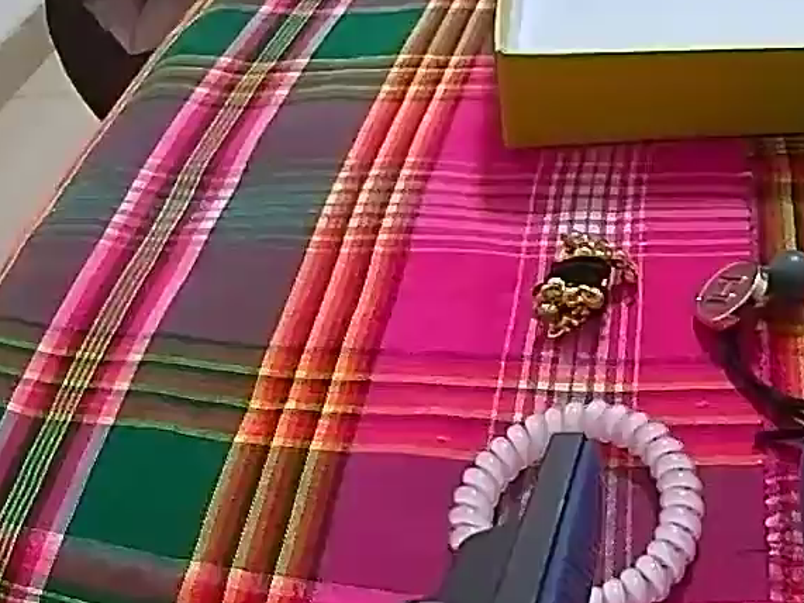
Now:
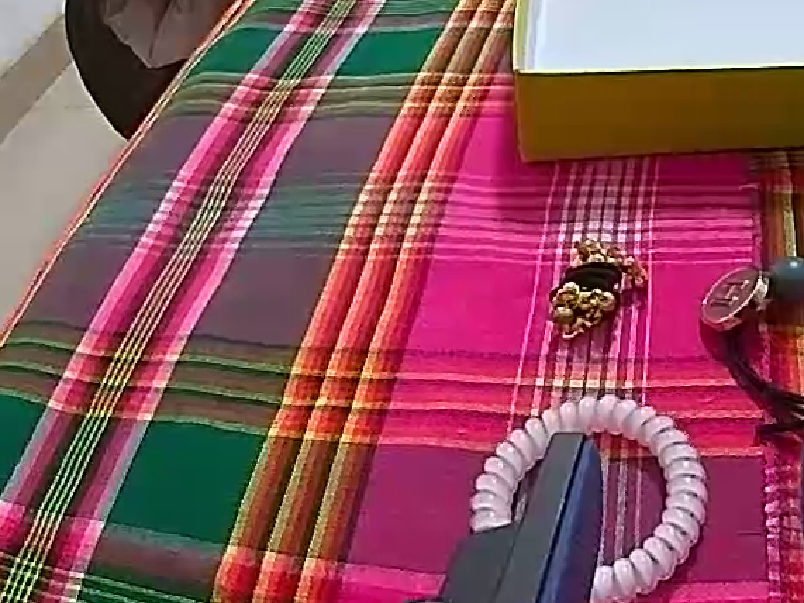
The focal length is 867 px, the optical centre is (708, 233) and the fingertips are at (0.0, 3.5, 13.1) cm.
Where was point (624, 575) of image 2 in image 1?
[615, 596]
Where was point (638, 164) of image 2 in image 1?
[629, 150]
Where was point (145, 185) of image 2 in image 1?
[113, 173]
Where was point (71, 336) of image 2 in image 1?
[32, 333]
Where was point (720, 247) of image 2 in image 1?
[715, 239]
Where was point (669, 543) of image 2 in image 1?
[662, 561]
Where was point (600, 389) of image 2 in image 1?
[588, 393]
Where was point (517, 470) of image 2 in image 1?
[499, 481]
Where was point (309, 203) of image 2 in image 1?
[281, 192]
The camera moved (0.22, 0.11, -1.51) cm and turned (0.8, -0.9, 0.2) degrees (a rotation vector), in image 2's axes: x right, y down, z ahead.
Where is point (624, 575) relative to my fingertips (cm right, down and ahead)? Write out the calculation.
In image 1: (615, 596)
Lens distortion: too large to triangulate
Estimated depth ~ 16.9 cm
Right of the camera ~ -1.7 cm
Down from the camera ~ 7.1 cm
Offset = (right, down, depth) - fingertips = (-1.7, 7.1, 16.9) - (0.0, 3.5, 13.1) = (-1.7, 3.6, 3.8) cm
Between the fingers? no
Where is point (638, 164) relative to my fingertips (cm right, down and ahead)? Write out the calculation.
In image 1: (629, 150)
Lens distortion: small
Without the rotation = (629, 150) rotated by (-0.8, 0.9, -0.2) degrees = (643, 163)
Shift in x = 643 - 638 = 5 px, too small to triangulate
Estimated depth ~ 28.1 cm
Right of the camera = (x - centre x) * depth / focal length = (638 - 708) * 28.1 / 867 = -2.3 cm
Down from the camera = (y - centre y) * depth / focal length = (164 - 233) * 28.1 / 867 = -2.2 cm
Offset = (right, down, depth) - fingertips = (-2.3, -2.2, 28.1) - (0.0, 3.5, 13.1) = (-2.3, -5.7, 15.0) cm
Between the fingers? no
